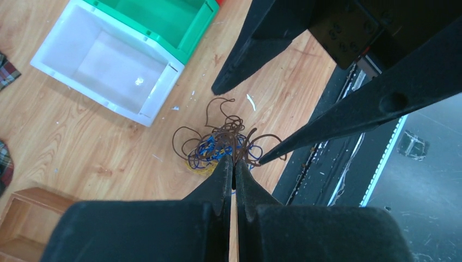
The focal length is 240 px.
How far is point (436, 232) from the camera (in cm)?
43.8
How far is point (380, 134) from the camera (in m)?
0.442
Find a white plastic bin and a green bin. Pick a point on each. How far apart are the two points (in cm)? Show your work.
White plastic bin: pixel (97, 55), depth ≈ 41.6 cm
Green bin: pixel (172, 21), depth ≈ 42.9 cm
Offset in the image plane ≈ 14.7 cm
Depth offset = 42.9 - 41.6 = 1.3 cm
Total distance = sqrt(offset in the image plane^2 + depth offset^2) = sqrt(14.7^2 + 1.3^2) = 14.8 cm
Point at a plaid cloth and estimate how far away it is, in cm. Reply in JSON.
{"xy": [7, 166], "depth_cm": 39.3}
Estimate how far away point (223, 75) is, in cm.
14.1
